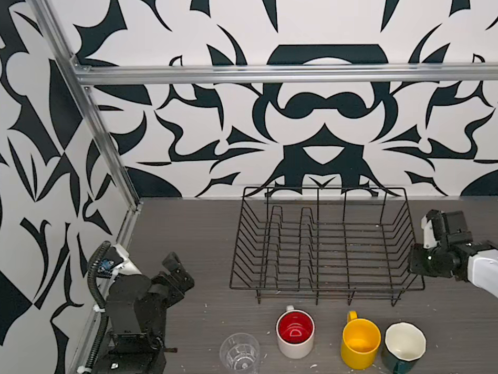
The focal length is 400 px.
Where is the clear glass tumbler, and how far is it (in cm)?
(239, 354), 91.0 cm
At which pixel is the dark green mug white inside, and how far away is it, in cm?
(406, 341), 85.4 cm
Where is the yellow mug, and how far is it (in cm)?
(361, 340), 91.4 cm
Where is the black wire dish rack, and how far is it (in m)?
(317, 241), 1.103 m
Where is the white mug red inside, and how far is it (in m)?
(294, 329), 0.937 m
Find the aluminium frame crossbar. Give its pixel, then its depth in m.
(81, 74), 0.948 m
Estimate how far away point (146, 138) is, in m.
1.11
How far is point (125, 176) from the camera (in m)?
1.19
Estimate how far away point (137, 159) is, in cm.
117.3
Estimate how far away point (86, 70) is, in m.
0.94
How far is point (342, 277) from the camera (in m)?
1.04
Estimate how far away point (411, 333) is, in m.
0.84
